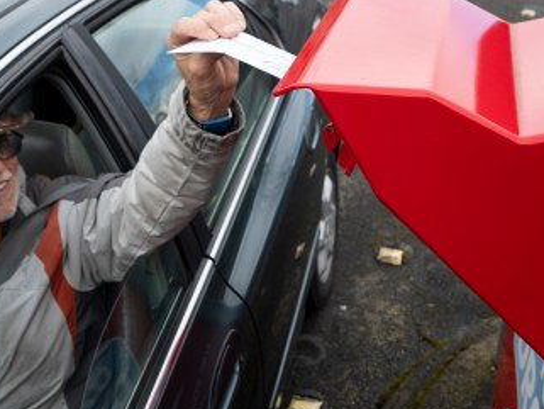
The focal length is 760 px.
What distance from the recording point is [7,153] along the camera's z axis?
1736 millimetres

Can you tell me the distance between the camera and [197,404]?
64.6 inches

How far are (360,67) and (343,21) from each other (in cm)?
24

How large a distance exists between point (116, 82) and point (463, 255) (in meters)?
1.16

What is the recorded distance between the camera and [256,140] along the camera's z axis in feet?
8.06

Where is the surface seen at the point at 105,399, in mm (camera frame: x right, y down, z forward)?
(-343, 407, 1559)

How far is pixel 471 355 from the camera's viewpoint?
3.00 m

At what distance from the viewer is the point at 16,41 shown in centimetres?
163

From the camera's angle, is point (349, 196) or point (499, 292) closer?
point (499, 292)

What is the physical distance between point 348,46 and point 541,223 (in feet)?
1.30

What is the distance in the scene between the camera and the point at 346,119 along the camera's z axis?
1.02 metres

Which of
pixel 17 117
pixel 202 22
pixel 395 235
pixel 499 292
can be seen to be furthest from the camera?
pixel 395 235

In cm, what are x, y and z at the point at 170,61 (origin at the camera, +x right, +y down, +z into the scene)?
(-30, -41, 233)

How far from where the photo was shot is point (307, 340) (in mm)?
3153

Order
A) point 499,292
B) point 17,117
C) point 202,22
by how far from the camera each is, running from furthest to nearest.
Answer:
point 17,117 → point 202,22 → point 499,292

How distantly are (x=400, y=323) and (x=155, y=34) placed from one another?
1.66 m

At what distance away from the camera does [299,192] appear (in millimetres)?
2523

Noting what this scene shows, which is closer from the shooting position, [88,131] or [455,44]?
[455,44]

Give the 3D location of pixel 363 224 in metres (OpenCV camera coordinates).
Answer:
(0.49, 0.12, 4.01)

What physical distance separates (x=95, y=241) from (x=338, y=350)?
1.63m

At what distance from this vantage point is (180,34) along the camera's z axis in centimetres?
156

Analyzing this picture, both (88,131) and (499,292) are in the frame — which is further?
(88,131)

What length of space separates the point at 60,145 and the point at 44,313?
607mm
